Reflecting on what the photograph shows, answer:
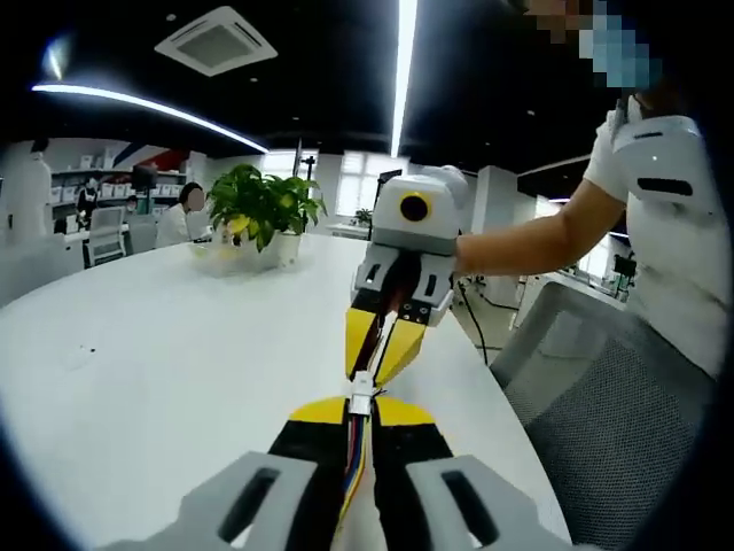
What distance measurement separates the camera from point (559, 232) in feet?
0.870

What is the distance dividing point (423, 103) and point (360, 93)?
931mm

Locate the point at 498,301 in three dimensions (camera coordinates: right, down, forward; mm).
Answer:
(2123, 255, 3383)

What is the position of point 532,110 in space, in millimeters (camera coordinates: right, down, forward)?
(2183, -2246, 1901)

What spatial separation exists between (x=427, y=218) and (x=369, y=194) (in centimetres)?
549.2

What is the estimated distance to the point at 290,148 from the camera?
5.192m

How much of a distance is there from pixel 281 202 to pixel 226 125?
5133 millimetres

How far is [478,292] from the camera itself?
151.05 inches

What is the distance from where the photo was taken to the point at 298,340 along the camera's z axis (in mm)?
358

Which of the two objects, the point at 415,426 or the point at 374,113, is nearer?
the point at 415,426

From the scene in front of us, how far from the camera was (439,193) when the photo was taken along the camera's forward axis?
181 millimetres

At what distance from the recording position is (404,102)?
2.457 metres

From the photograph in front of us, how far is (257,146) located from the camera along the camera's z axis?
4858 mm

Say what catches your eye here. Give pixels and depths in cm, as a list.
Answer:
- small white JST connectors (361, 393): 12.2 cm

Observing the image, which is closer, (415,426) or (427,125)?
(415,426)

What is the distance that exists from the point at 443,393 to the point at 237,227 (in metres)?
0.584

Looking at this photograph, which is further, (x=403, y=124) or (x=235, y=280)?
(x=403, y=124)

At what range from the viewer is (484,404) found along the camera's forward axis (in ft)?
0.830
